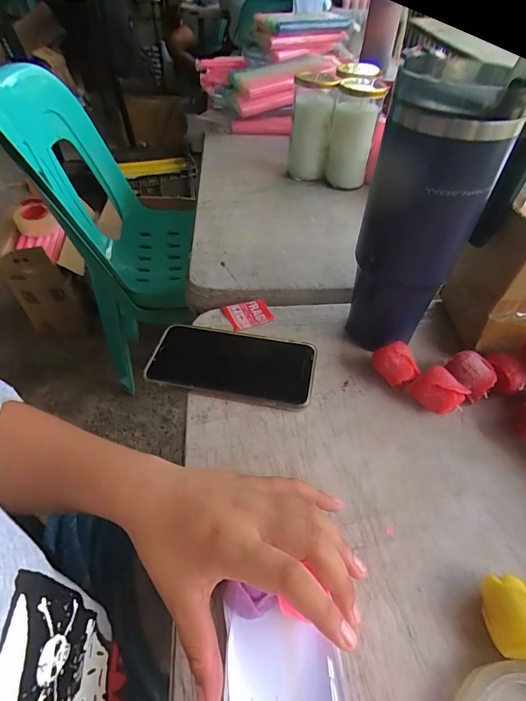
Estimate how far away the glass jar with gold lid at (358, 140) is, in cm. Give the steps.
Opposite edges: (365, 80), (341, 190)
Physical span ~ 18.4 cm
Apparent span = sqrt((365 - 341)**2 + (190 - 80)**2) = 113 px
Focal length ~ 370 px
Distance from the camera = focal length * physical span / apparent span = 370 * 18.4 / 113 = 60.2 cm
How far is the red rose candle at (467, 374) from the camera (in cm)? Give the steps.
Opposite edges: (456, 353), (485, 397)
Physical span ~ 5.0 cm
Apparent span = sqrt((485 - 456)**2 + (397 - 353)**2) = 53 px
Distance from the camera = focal length * physical span / apparent span = 370 * 5.0 / 53 = 34.9 cm
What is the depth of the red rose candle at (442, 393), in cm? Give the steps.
Opposite edges: (419, 374), (456, 409)
Physical span ~ 4.6 cm
Apparent span = sqrt((456 - 419)**2 + (409 - 374)**2) = 51 px
Distance from the camera = focal length * physical span / apparent span = 370 * 4.6 / 51 = 33.4 cm
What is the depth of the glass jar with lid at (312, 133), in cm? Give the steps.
Opposite edges: (317, 71), (308, 182)
Physical span ~ 18.9 cm
Apparent span = sqrt((317 - 308)**2 + (182 - 71)**2) = 111 px
Distance from the camera = focal length * physical span / apparent span = 370 * 18.9 / 111 = 63.0 cm
